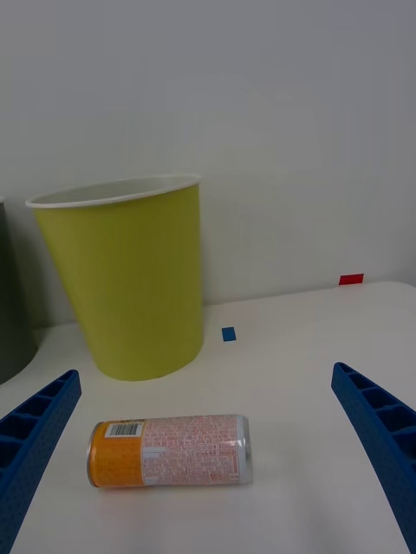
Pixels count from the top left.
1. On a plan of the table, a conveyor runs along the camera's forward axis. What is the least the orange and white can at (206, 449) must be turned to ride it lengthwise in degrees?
86
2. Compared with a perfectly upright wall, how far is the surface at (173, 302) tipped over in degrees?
7
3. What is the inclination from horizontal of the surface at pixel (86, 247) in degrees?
82
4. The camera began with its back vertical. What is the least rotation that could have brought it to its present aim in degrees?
22
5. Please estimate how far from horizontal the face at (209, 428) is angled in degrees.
5
